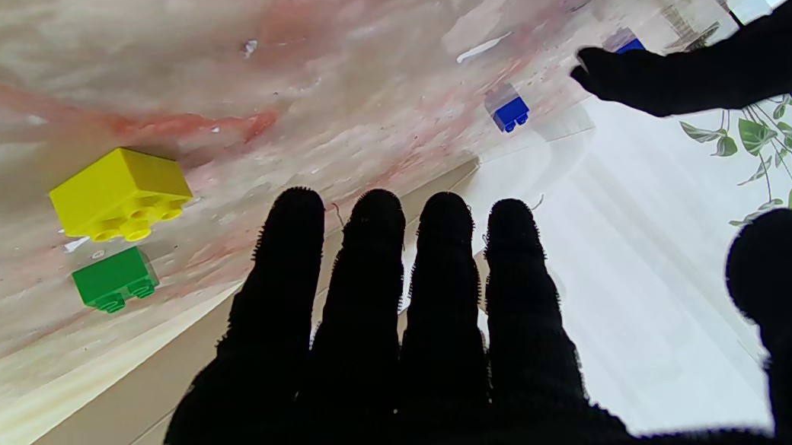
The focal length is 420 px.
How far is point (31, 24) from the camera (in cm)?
9.7
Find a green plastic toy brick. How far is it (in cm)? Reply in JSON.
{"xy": [115, 280], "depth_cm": 22.9}
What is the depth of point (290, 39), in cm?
15.3
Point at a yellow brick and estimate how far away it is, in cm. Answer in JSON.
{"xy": [129, 192], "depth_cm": 15.0}
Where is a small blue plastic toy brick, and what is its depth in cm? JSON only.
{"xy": [511, 116], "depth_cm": 43.9}
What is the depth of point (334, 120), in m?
0.235
